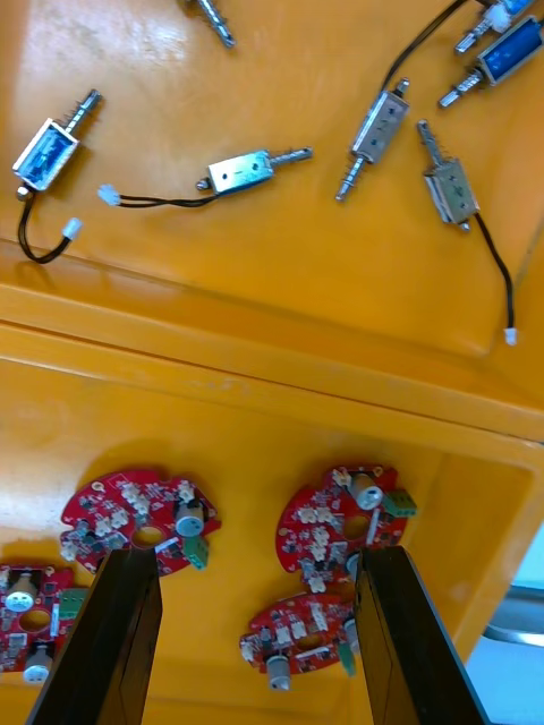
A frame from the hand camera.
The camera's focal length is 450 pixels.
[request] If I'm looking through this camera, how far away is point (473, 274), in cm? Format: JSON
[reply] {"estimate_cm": 24.9}
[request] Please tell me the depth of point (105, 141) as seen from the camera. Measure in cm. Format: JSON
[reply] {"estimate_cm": 21.4}
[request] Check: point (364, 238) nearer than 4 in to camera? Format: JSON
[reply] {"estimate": false}
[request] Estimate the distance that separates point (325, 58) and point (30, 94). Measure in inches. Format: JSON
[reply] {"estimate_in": 5.5}
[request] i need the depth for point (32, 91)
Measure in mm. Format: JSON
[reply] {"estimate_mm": 205}
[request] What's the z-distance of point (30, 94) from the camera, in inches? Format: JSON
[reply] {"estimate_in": 8.1}
